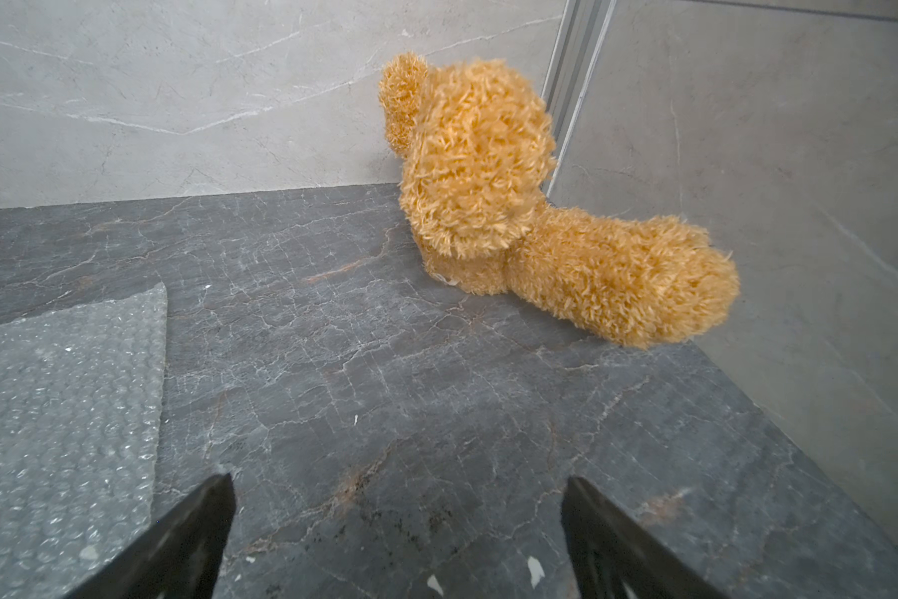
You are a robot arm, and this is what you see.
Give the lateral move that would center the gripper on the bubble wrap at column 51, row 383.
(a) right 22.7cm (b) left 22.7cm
b
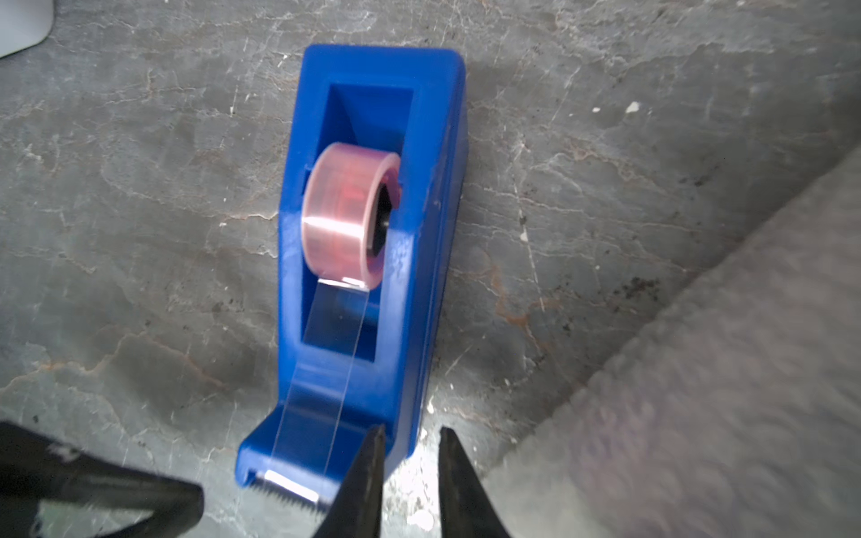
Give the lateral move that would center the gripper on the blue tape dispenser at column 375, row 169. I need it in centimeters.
Left 1.3cm.
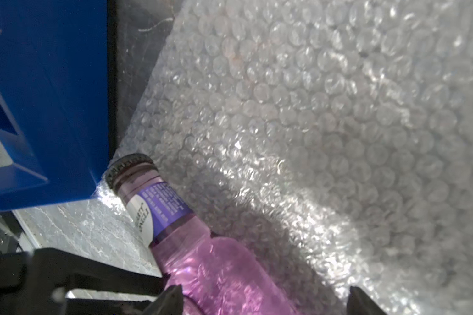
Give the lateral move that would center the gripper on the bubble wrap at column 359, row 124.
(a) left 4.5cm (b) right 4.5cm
b
